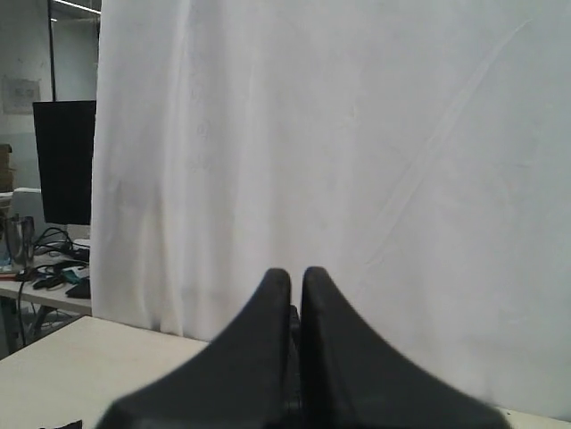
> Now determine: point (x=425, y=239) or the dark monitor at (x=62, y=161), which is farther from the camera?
The dark monitor at (x=62, y=161)
